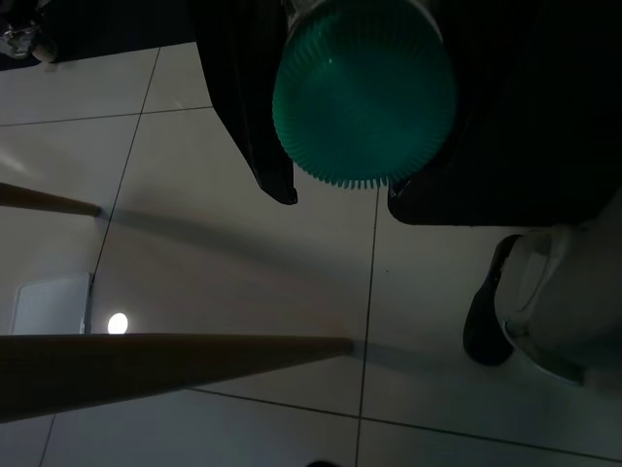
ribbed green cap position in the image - x=364, y=88
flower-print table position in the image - not visible
